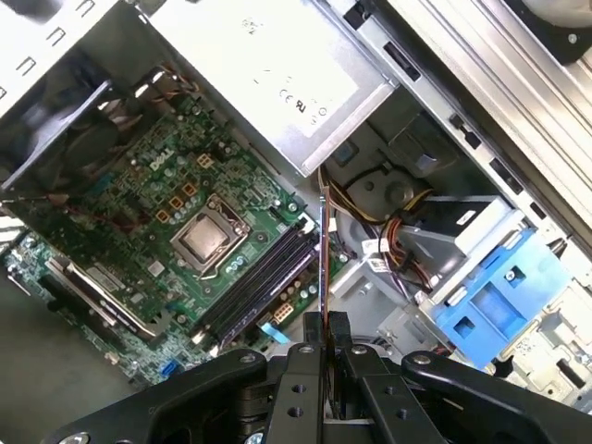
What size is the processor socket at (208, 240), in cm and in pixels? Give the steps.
Actual span: about 6.8 cm
Endpoints: (188, 263), (234, 211)
Span in the image = sqrt((234 - 188)^2 + (263 - 211)^2) = 69 px
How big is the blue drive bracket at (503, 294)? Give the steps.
Actual span: about 8.1 cm
Endpoints: (454, 344), (549, 249)
Span in the image = sqrt((549 - 454)^2 + (344 - 249)^2) = 134 px
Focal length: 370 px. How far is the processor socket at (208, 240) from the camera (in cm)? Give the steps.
Depth = focal length * actual span / span in the image = 370 * 6.8 / 69 = 36.5 cm
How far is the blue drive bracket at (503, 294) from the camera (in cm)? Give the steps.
Depth = focal length * actual span / span in the image = 370 * 8.1 / 134 = 22.4 cm
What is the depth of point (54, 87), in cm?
20.5
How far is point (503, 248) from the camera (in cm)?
22.5
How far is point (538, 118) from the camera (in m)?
0.380
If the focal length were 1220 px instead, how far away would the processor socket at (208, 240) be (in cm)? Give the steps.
Depth = focal length * actual span / span in the image = 1220 * 6.8 / 69 = 120.2 cm
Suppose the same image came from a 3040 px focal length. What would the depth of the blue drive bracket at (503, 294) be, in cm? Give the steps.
Depth = focal length * actual span / span in the image = 3040 * 8.1 / 134 = 183.8 cm
